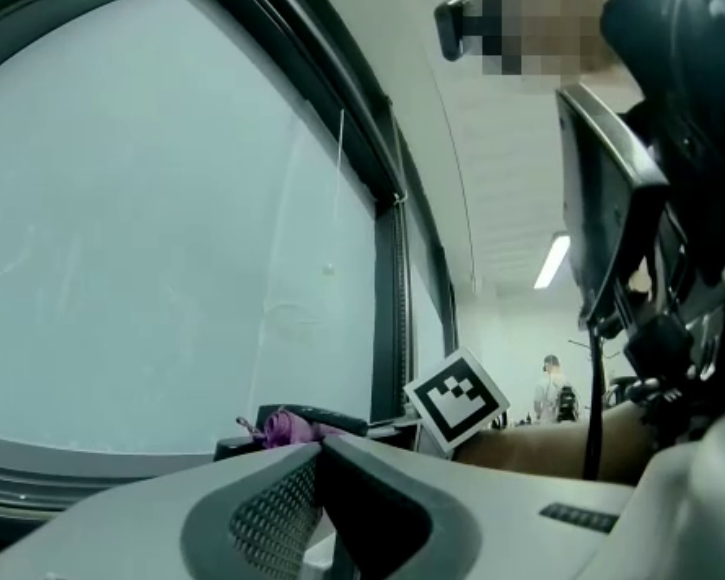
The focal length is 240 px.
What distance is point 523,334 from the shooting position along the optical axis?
2.532 metres

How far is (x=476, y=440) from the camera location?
19.0cm

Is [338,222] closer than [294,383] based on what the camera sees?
No

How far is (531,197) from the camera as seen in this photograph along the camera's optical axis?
75.12 inches

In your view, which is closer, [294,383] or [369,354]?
[294,383]

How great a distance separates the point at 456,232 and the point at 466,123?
3.150ft

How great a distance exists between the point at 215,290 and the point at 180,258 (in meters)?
0.053

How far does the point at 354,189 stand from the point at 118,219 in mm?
595

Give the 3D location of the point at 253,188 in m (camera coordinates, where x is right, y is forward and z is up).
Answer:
(-0.150, 0.320, 0.150)

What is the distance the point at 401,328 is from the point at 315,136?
0.501 meters

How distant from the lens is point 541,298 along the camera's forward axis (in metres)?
2.629

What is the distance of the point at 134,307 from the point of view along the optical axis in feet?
0.509

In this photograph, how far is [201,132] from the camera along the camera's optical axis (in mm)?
246

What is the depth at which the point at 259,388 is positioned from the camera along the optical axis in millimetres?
269

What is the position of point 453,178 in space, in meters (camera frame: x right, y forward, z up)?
(0.673, 1.741, 0.813)

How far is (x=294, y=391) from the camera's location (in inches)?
12.82

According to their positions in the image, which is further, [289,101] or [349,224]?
[349,224]
